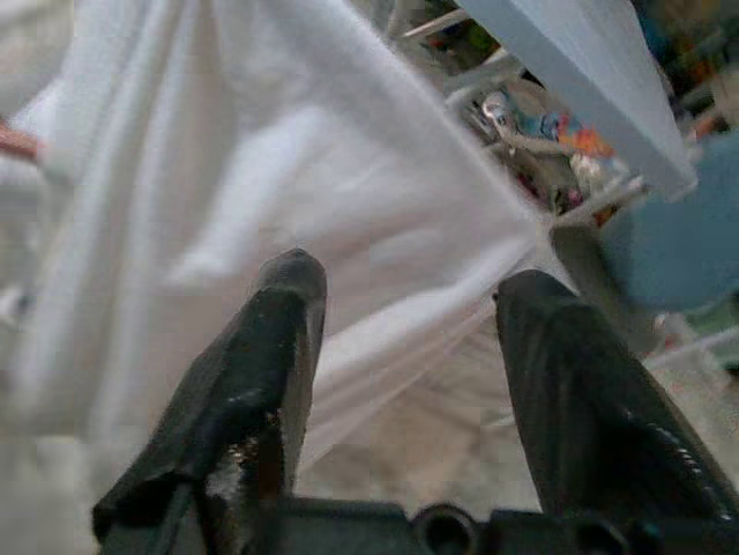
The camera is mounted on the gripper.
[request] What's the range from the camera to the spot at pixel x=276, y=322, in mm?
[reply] Looks like 67 millimetres.
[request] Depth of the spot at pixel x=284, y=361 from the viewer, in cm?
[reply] I'd say 6.1 centimetres.
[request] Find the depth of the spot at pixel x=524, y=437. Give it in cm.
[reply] It's 8.8 centimetres away.
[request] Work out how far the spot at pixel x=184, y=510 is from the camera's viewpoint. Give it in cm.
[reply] I'd estimate 6.4 centimetres.
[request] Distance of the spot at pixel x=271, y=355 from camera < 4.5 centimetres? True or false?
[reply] false
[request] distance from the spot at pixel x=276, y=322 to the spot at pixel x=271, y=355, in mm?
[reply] They're about 6 millimetres apart.
